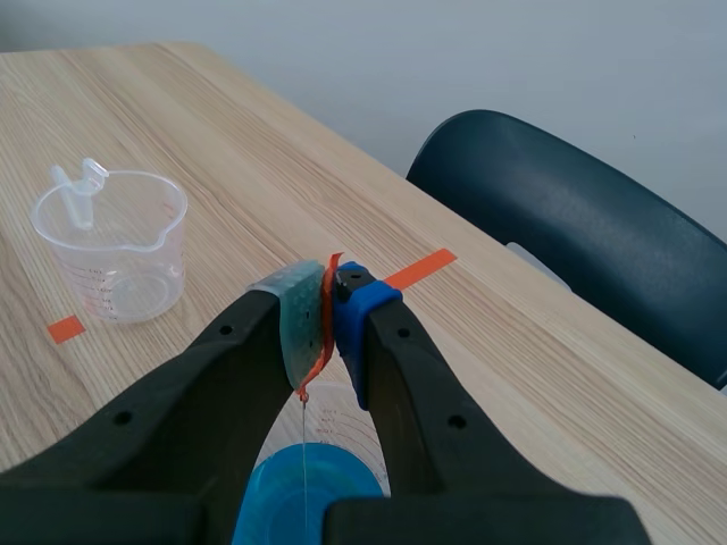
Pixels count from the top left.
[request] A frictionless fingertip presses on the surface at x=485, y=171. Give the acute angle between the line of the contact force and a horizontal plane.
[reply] 29°
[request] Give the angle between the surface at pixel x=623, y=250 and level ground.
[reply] 64°
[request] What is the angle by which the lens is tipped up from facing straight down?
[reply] 48°
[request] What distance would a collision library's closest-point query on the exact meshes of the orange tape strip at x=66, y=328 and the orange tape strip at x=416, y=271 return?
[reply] 0.243 meters
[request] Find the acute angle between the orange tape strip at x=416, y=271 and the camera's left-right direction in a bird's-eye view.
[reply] 41°
